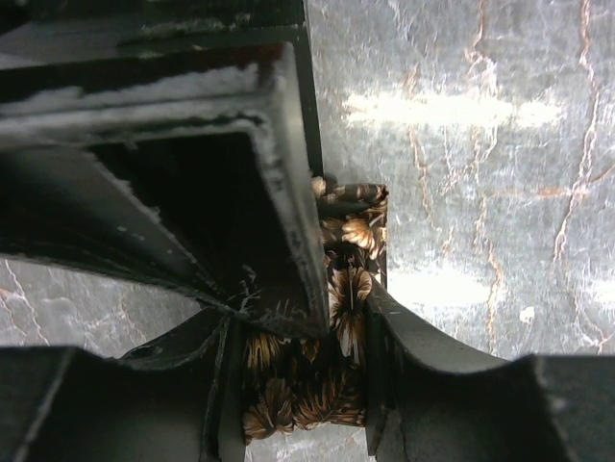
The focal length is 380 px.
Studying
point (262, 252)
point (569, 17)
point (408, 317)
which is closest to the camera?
point (262, 252)

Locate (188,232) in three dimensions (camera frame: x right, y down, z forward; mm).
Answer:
(-20, 0, 60)

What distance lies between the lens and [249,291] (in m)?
0.080

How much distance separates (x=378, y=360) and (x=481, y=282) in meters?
0.091

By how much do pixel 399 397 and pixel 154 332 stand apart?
0.425ft

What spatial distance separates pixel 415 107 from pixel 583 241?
0.091 m

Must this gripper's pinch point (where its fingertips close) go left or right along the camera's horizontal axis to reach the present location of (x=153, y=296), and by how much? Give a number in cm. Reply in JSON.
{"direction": "left", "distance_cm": 6.7}

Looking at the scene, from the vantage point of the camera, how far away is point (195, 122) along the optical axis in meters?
0.042

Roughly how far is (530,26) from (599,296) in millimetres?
115

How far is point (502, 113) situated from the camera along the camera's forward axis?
148 mm

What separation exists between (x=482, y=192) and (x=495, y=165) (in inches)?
0.47

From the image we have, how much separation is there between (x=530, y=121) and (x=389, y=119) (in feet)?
0.184

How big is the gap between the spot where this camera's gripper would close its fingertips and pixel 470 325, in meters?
0.075

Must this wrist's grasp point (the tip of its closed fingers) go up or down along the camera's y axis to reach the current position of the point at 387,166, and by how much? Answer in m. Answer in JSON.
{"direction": "up", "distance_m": 0.045}

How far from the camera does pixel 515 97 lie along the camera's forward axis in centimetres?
14.6

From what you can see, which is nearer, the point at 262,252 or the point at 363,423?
the point at 262,252

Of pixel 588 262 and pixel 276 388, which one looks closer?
pixel 276 388

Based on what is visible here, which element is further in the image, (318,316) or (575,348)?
(575,348)

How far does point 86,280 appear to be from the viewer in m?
0.160

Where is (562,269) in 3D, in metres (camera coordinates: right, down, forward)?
(0.106, 0.016, 0.159)

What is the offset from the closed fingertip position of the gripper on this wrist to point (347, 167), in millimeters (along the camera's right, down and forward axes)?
(15, -44, 2)

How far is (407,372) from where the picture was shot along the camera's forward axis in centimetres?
6.5

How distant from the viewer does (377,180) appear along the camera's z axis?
153 mm

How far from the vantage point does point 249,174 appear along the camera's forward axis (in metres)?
0.049

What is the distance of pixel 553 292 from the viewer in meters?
0.161

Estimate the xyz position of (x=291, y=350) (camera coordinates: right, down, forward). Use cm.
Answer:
(-0.7, 3.7, 11.9)

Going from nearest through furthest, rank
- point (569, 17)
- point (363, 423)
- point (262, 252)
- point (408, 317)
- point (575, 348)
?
point (262, 252) < point (408, 317) < point (363, 423) < point (569, 17) < point (575, 348)
